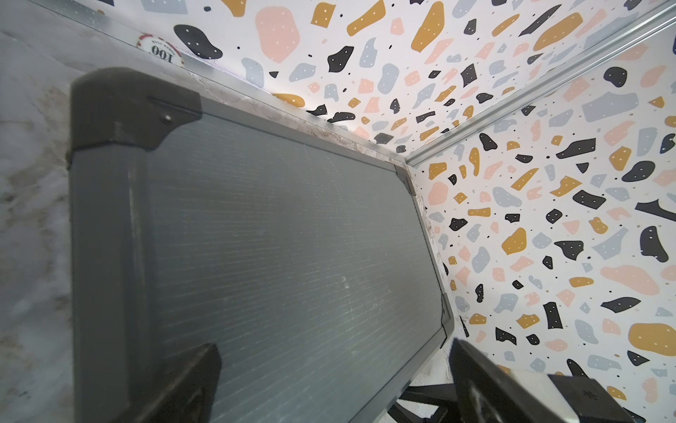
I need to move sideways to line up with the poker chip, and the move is 17.3 cm left.
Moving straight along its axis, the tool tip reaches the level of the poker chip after 22.3 cm.
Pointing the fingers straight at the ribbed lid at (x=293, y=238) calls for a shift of 2.5 cm left and 1.3 cm up.
